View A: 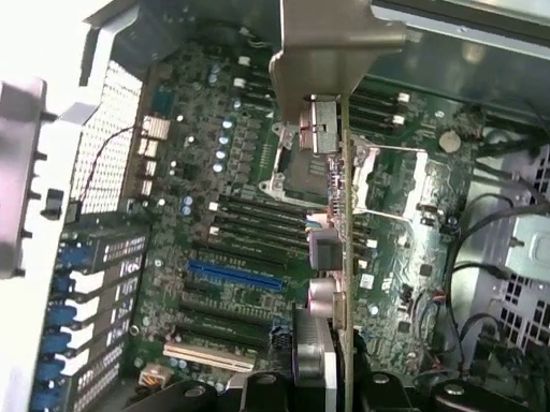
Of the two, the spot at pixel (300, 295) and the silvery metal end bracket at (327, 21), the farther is the spot at pixel (300, 295).
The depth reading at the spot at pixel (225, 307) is 40.5 cm.
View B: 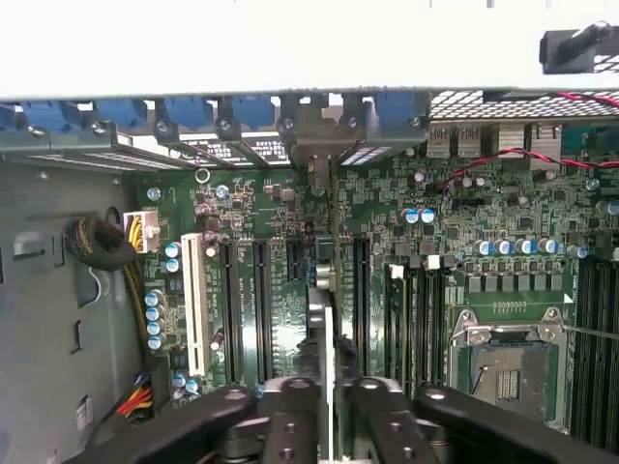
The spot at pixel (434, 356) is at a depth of 24.3 cm.
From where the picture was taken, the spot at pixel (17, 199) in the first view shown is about 42.9 cm away.
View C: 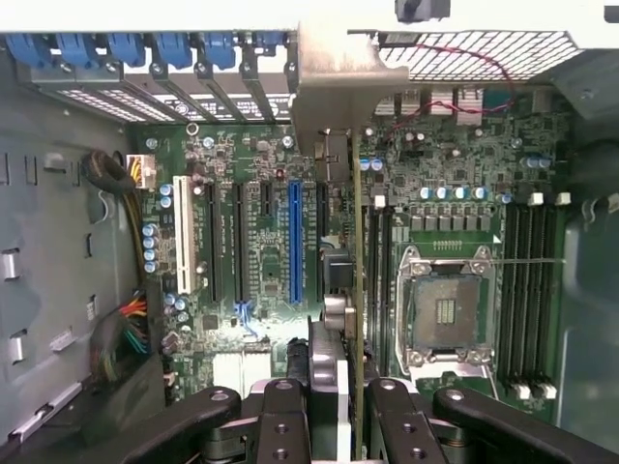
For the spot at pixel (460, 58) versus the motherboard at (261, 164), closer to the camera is the spot at pixel (460, 58).
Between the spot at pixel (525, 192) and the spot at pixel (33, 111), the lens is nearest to the spot at pixel (33, 111).
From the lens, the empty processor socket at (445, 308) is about 29.4 cm away.
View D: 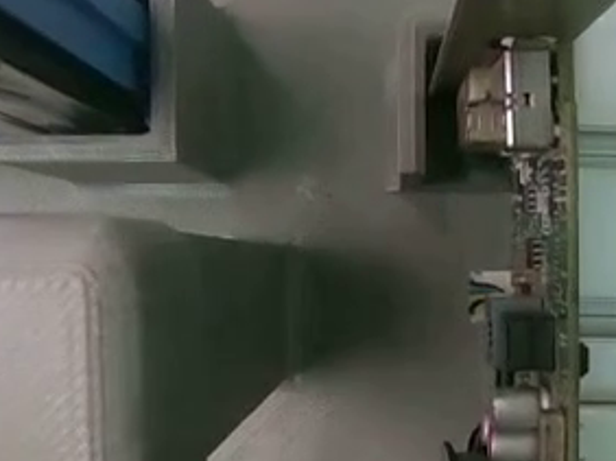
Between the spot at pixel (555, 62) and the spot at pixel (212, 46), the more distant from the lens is the spot at pixel (212, 46).
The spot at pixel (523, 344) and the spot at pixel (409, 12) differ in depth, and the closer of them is the spot at pixel (523, 344).
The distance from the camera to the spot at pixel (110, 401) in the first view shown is 36.5 cm.
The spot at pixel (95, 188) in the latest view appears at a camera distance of 20.1 cm.
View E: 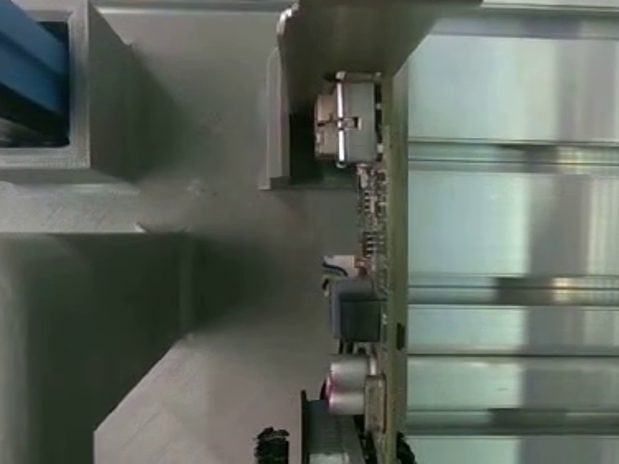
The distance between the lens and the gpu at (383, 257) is 11.8 cm.
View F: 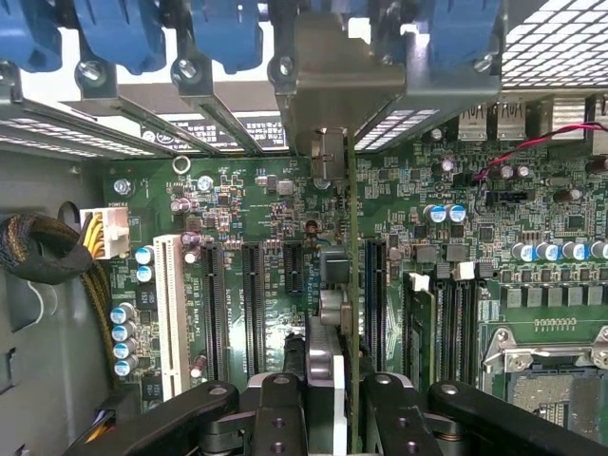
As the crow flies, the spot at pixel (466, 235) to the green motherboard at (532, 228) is 3.4 cm.
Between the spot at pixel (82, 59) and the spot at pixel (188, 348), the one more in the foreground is the spot at pixel (82, 59).
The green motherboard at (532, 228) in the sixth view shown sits 18.9 cm from the camera.
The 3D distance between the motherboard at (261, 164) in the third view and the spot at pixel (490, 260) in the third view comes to 18.6 cm.
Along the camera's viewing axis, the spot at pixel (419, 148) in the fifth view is 19.3 cm out.
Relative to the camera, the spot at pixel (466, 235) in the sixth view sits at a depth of 19.0 cm.
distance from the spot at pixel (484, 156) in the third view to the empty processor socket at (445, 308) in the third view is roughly 11.9 cm
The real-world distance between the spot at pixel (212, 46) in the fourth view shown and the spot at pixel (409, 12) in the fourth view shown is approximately 4.5 cm.
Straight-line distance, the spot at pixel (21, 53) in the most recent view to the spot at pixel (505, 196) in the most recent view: 18.8 cm.
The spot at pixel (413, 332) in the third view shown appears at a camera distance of 29.5 cm.
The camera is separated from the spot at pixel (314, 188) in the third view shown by 28.3 cm.
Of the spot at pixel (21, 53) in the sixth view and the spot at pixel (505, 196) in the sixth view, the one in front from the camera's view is the spot at pixel (21, 53) in the sixth view.
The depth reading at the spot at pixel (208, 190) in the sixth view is 18.6 cm.
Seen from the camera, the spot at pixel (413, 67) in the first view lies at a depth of 33.3 cm.
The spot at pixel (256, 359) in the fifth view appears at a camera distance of 18.7 cm.
